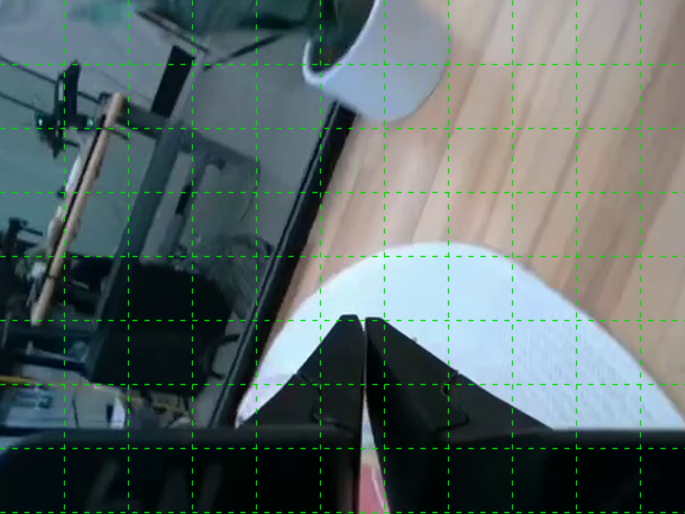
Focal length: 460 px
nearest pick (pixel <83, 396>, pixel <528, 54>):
pixel <528, 54>
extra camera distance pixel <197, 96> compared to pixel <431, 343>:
383.8 cm
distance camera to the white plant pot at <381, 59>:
32.9 cm
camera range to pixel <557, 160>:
25.7 cm
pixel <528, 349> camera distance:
23.4 cm
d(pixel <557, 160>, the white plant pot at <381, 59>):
14.4 cm
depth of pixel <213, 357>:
203.6 cm
